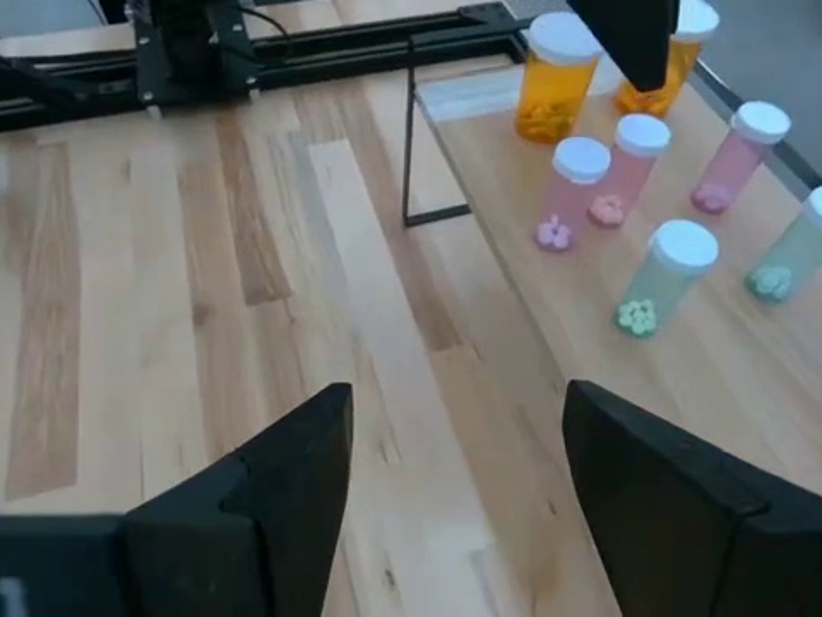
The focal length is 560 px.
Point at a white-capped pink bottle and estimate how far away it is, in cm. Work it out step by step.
Position in the image: (761, 120)
Edges: (721, 144), (754, 171)
Span in pixels = sqrt((754 - 721)**2 + (171 - 144)**2) = 43 px
Actual span ~ 2.4 cm
Depth = focal length * actual span / span in pixels = 560 * 2.4 / 43 = 31.3 cm
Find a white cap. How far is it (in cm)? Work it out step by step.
Position in the image: (581, 155)
Edges: (553, 160), (610, 160)
Span in pixels = 610 - 553 = 57 px
Actual span ~ 2.7 cm
Depth = focal length * actual span / span in pixels = 560 * 2.7 / 57 = 26.5 cm
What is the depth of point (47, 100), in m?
0.560
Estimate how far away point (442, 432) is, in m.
0.406
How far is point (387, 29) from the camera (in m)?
0.671
